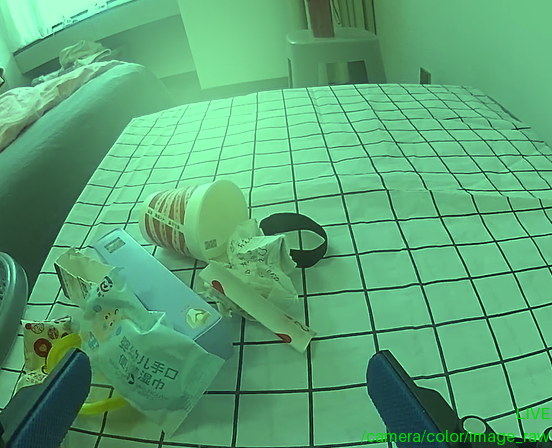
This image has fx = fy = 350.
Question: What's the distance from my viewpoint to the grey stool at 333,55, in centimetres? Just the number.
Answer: 92

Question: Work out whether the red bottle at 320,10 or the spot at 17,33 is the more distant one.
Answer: spot at 17,33

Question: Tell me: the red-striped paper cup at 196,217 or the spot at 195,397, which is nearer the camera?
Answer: spot at 195,397

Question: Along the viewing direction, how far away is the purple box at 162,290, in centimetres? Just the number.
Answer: 22

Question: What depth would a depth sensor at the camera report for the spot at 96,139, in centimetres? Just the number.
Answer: 80

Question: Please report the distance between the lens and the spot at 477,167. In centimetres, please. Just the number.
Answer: 37

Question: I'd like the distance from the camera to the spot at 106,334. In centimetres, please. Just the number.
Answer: 18

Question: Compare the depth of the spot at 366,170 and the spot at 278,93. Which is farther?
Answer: spot at 278,93

